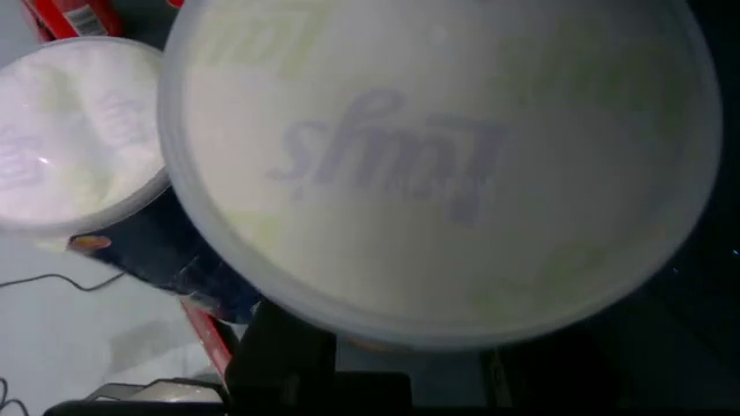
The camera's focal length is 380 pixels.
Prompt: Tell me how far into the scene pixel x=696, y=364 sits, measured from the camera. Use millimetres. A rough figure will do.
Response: It's roughly 294mm from the lens.

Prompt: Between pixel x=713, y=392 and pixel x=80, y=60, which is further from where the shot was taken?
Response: Pixel x=713, y=392 is further.

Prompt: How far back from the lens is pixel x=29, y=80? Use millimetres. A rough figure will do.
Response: Roughly 118mm.

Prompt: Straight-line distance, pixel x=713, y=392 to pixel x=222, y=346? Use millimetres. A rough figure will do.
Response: The distance is about 369mm.

